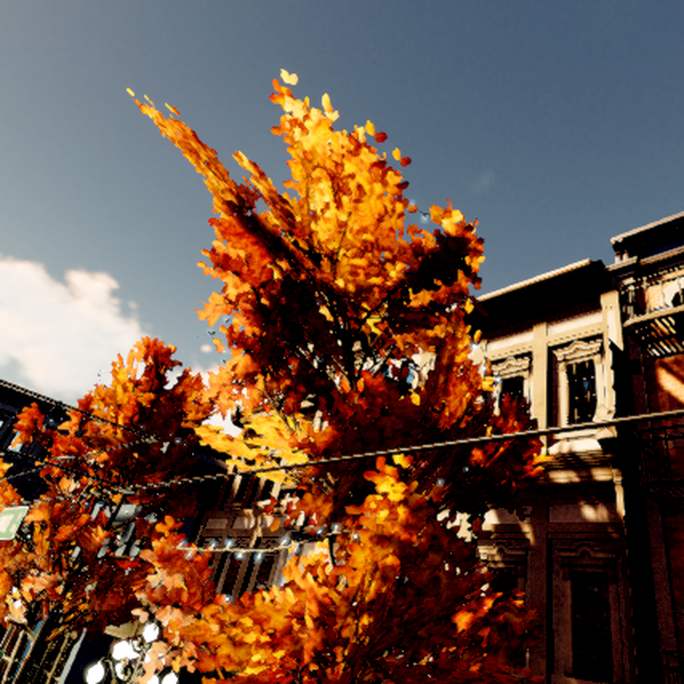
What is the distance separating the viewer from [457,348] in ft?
22.7

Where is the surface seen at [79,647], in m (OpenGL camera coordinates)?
(-8.92, -10.44, -20.35)

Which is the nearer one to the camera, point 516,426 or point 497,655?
point 497,655

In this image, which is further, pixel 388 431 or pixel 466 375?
pixel 466 375

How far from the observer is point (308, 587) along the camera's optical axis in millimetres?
5389

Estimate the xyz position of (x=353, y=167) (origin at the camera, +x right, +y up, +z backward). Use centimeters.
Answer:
(15, 216, -612)

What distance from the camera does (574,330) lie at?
1011 cm

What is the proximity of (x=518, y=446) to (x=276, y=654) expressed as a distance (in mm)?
3908

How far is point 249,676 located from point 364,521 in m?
1.50

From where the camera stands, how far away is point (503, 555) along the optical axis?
9418mm

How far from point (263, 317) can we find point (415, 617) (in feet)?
13.4

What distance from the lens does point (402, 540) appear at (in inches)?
209

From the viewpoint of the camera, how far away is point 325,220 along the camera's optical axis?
672cm

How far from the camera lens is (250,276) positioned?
6.98 m

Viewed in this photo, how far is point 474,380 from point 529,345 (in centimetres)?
412

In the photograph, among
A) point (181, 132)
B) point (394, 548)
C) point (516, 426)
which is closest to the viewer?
point (394, 548)

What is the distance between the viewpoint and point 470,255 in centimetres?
657

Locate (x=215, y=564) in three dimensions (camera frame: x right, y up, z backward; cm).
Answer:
(-364, -652, -1672)

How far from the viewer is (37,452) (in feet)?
120

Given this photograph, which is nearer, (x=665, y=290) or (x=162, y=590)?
(x=162, y=590)

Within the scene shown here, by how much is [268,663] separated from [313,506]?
1.77 metres

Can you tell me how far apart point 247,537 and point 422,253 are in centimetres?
1259

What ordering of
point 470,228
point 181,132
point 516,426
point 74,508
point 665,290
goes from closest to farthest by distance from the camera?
1. point 470,228
2. point 181,132
3. point 516,426
4. point 665,290
5. point 74,508
